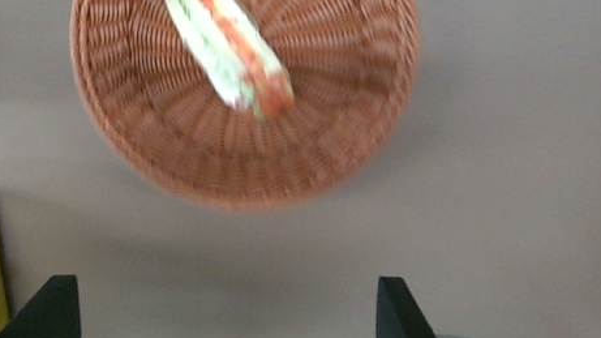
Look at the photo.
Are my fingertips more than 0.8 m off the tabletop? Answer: no
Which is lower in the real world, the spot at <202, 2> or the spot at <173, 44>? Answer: the spot at <173, 44>
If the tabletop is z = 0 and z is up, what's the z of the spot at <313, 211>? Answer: roughly 0.000 m
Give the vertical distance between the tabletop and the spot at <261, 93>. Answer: roughly 0.125 m
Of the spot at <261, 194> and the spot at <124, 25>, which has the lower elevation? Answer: the spot at <124, 25>
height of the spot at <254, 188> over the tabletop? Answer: roughly 0.044 m
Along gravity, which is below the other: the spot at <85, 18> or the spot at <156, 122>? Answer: the spot at <156, 122>
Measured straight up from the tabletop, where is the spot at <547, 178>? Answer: roughly 0.000 m
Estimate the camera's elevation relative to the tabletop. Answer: roughly 0.477 m
